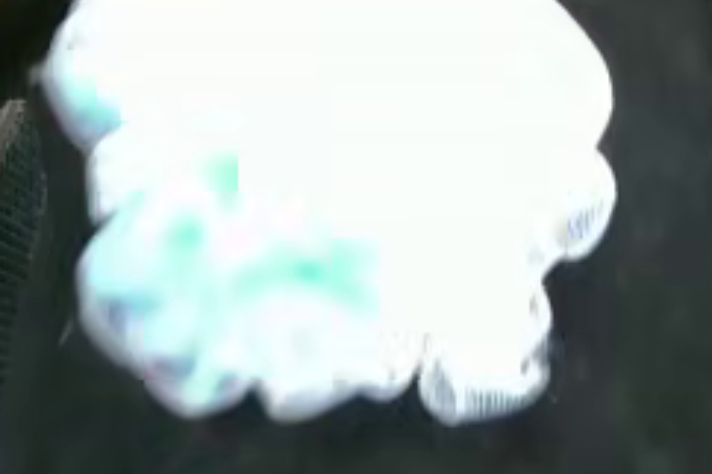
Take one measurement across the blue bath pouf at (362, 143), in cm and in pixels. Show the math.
Real span ≈ 12.2 cm
Edges: (83, 153), (600, 136)
Span in the image = sqrt((600 - 83)^2 + (153 - 136)^2) = 517 px
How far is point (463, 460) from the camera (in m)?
0.273
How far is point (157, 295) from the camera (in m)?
0.216
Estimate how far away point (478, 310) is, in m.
0.216
